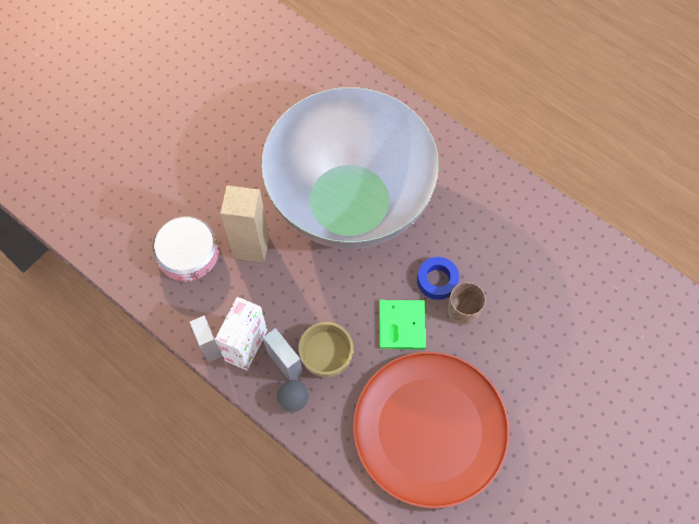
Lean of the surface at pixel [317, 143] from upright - 36 degrees
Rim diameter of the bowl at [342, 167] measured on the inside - 226 millimeters
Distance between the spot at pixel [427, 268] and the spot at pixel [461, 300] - 63 millimeters
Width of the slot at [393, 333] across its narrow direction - 12 millimeters
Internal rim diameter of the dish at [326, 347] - 63 millimeters
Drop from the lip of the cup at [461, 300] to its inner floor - 42 millimeters
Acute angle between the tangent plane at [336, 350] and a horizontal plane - 0 degrees
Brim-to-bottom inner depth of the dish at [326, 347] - 23 millimeters
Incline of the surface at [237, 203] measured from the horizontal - 0 degrees
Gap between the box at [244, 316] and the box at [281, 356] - 13 millimeters
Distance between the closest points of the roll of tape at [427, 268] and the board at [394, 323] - 9 millimeters
